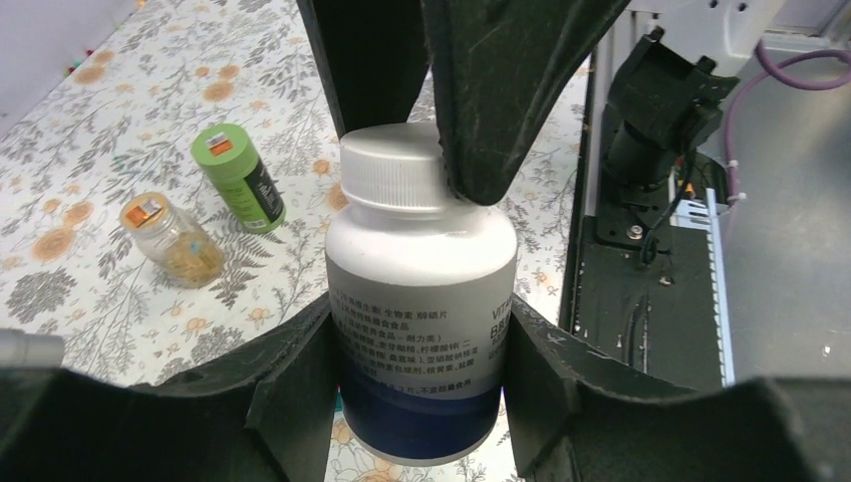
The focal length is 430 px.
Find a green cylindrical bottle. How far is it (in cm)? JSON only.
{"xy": [240, 176], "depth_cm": 37.9}
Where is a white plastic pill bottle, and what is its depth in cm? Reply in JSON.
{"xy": [421, 270], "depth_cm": 9.3}
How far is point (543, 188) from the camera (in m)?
0.465
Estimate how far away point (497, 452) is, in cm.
33.2
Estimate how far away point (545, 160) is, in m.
0.485
